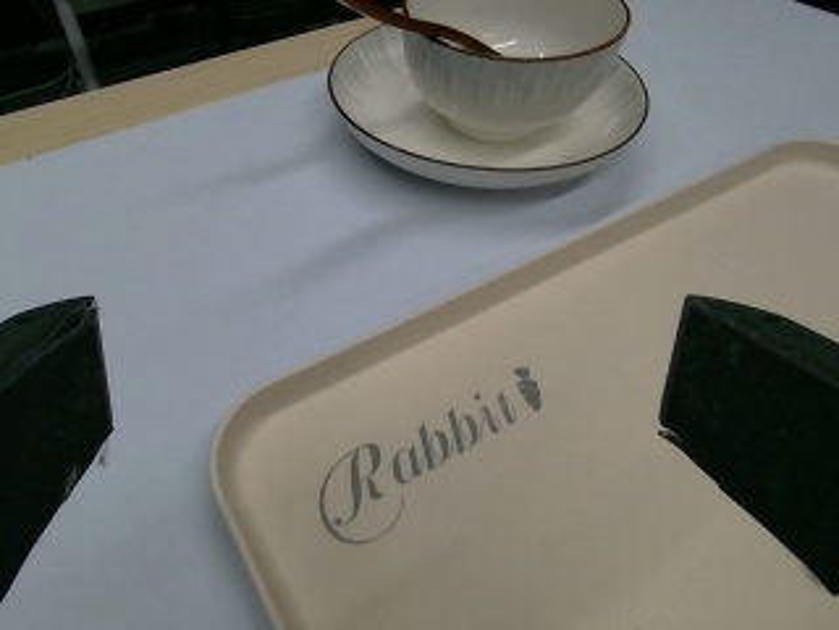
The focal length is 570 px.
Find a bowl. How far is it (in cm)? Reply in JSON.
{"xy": [502, 95], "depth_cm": 27.4}
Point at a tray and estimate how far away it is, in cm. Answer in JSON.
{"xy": [533, 521], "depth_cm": 19.1}
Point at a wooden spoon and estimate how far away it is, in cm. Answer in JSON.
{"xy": [454, 40], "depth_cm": 27.9}
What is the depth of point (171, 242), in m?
0.284
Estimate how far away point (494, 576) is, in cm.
18.0
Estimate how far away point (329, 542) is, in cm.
18.7
